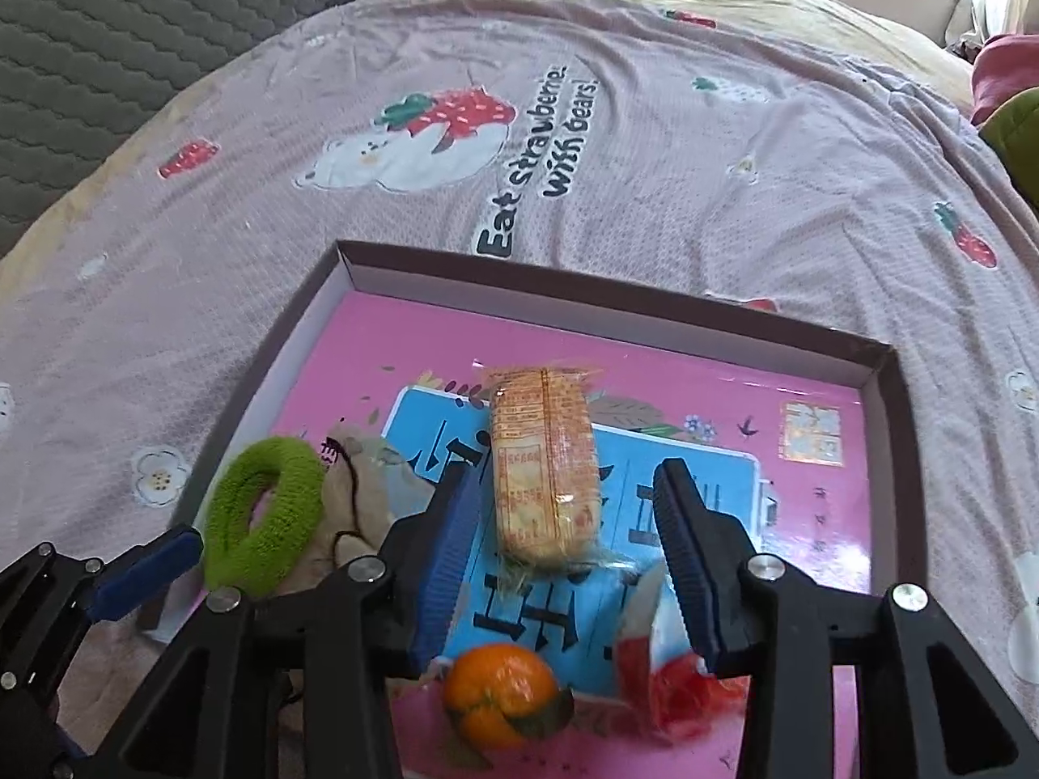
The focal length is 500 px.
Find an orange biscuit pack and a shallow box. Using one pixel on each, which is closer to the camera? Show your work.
Orange biscuit pack: at (547, 468), depth ≈ 17.4 cm
Shallow box: at (891, 428), depth ≈ 19.9 cm
Comparison: 17.4 < 19.9
Answer: orange biscuit pack
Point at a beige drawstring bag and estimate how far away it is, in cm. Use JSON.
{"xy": [369, 501], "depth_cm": 14.1}
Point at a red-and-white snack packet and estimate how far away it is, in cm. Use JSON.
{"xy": [668, 679], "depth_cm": 11.5}
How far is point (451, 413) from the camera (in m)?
0.217
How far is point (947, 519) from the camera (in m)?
0.184
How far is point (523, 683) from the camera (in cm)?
12.7
